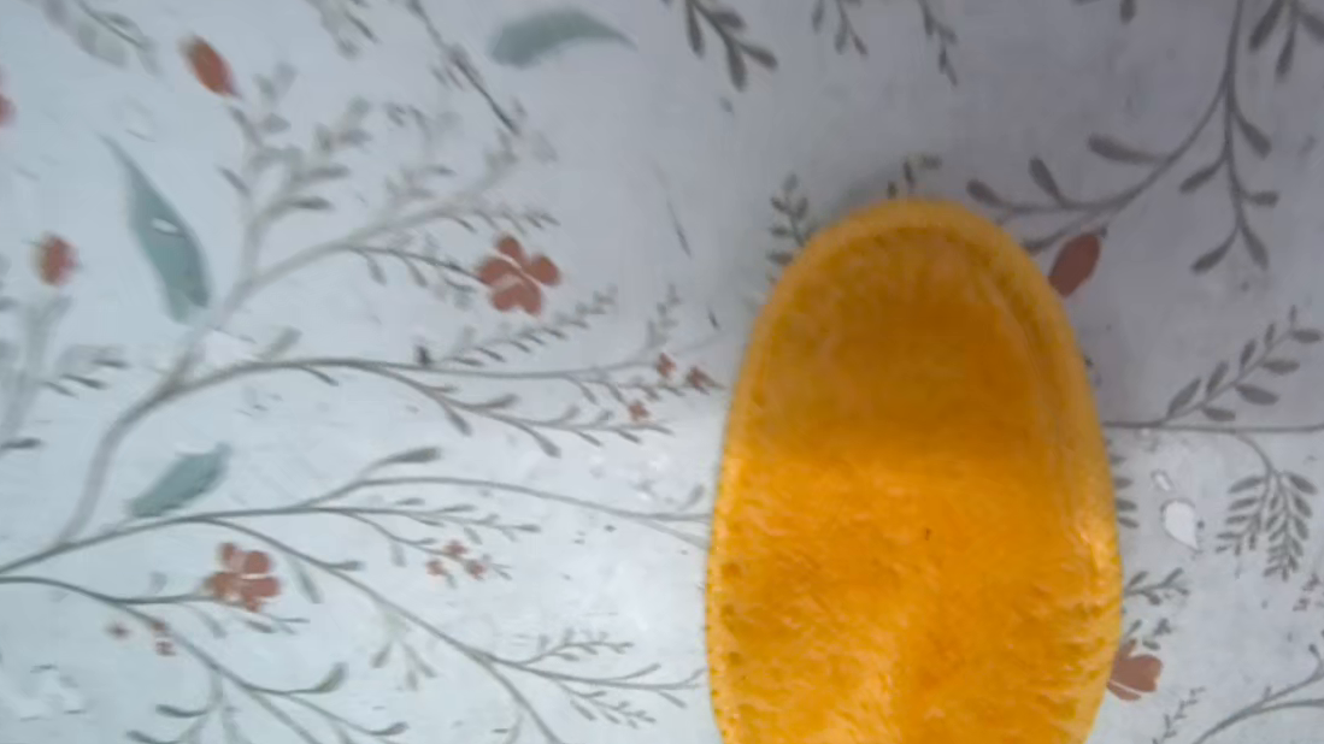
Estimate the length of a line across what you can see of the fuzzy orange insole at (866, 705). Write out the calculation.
Real size ~ 7.3 cm
Edge pixels: (715, 705), (1098, 705)
Apparent size = 1098 - 715 = 383 px
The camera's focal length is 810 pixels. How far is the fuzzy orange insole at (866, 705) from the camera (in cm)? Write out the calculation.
Distance from the camera = focal length * real size / apparent size = 810 * 7.3 / 383 = 15.4 cm
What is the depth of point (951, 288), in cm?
13.5
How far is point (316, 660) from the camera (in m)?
0.180
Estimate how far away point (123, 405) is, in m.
0.164
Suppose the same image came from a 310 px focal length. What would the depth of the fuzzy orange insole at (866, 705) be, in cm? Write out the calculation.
Distance from the camera = focal length * real size / apparent size = 310 * 7.3 / 383 = 5.9 cm
